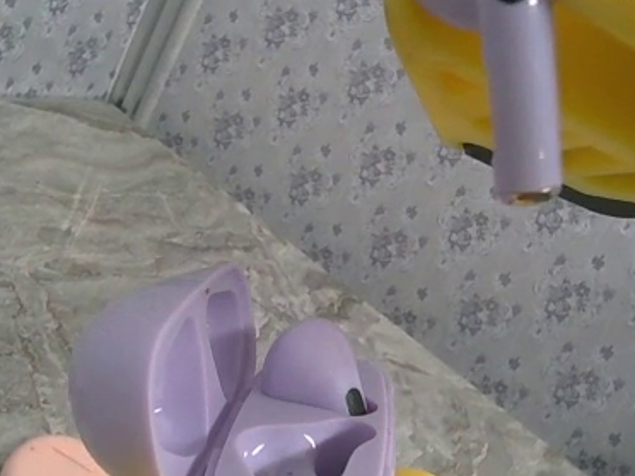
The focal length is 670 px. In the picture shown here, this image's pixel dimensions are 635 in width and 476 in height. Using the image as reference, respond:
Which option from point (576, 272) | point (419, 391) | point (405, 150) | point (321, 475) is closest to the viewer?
point (321, 475)

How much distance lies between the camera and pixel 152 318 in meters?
0.07

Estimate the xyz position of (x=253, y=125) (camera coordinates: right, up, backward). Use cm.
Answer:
(-7.4, 12.8, -76.8)

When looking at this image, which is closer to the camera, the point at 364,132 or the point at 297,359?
the point at 297,359

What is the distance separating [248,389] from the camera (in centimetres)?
9.5

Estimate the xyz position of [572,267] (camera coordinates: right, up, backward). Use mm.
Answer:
(242, -28, -646)

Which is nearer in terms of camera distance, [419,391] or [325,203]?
[419,391]

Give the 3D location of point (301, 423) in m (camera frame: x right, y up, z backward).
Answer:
(-0.002, -0.022, -0.079)

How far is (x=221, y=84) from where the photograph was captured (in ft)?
2.55

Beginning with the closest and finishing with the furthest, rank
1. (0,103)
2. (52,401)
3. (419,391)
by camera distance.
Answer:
(52,401), (419,391), (0,103)

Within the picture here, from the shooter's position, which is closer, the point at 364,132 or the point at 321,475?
the point at 321,475

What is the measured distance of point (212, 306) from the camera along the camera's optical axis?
9.1cm

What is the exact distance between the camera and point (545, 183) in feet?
0.19

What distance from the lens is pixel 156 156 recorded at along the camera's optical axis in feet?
2.25

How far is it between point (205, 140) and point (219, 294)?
727 mm

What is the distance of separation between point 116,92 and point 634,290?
1.987ft

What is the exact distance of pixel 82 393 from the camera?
68 mm

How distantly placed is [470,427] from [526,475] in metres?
0.06

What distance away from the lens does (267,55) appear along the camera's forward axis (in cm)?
74.8

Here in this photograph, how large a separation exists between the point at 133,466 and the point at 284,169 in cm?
70.2

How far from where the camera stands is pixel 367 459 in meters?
0.07

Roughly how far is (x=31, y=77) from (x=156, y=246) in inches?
11.09

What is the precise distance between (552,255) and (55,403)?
48.1cm
